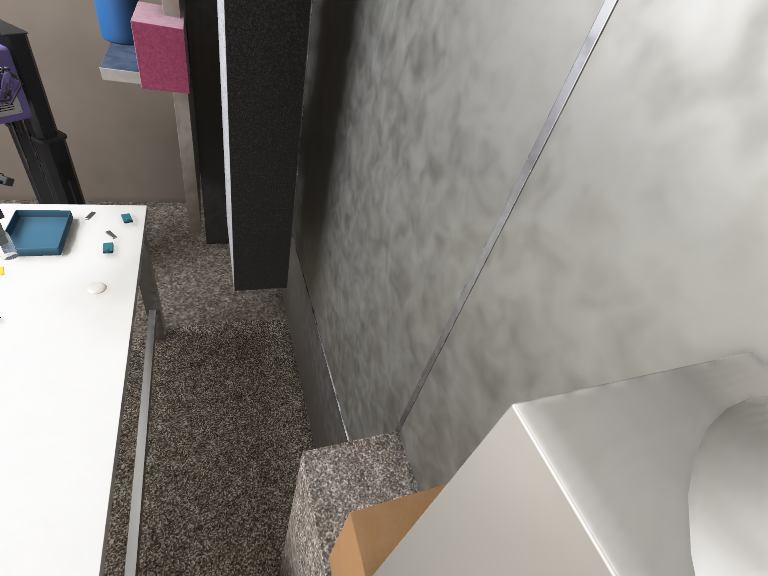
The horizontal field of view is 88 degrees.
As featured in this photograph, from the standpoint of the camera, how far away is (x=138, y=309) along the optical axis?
215.0 centimetres

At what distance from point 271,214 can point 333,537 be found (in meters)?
0.926

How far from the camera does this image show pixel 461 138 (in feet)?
2.018

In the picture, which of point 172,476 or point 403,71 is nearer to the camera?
point 403,71

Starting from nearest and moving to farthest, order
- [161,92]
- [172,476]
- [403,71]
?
[403,71]
[172,476]
[161,92]

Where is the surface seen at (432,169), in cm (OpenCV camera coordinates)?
(8.5, -20.8, 70.2)

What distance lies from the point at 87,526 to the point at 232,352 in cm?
127.9

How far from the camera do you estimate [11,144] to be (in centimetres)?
233.3

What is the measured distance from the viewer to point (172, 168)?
8.913ft

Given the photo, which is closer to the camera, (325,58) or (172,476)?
(325,58)

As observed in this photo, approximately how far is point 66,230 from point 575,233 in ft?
5.377

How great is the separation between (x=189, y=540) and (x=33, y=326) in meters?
0.926

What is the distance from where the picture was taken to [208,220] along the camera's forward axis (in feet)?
8.302

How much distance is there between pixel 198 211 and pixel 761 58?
6.149 ft

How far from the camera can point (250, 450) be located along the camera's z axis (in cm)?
174.6

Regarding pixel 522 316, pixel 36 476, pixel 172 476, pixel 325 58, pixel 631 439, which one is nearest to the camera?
pixel 631 439

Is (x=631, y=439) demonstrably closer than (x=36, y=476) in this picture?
Yes

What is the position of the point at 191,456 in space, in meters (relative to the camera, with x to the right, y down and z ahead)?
(-0.807, 0.706, 1.675)

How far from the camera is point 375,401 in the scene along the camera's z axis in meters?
1.048

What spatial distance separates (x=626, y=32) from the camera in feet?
1.199

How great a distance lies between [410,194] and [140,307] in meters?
1.963

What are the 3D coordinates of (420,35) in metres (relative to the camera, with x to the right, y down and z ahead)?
(0.065, -0.449, 0.711)

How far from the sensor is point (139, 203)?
279.6cm
